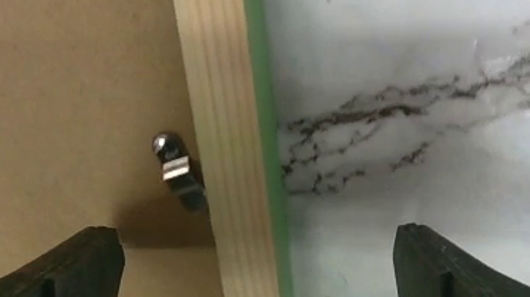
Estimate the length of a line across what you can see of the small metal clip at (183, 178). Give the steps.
Real span ≈ 2.3 cm
Opposite edges: (167, 132), (194, 210)
Span in pixels = √((194 − 167)² + (210 − 132)²) = 83 px
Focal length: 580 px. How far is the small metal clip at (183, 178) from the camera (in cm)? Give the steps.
Depth = focal length × real span ÷ span in pixels = 580 × 2.3 ÷ 83 = 16.1 cm
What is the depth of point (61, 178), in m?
0.157
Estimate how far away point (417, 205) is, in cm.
15.5
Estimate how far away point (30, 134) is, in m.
0.152
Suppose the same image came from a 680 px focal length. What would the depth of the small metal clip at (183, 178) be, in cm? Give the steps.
Depth = focal length × real span ÷ span in pixels = 680 × 2.3 ÷ 83 = 18.8 cm
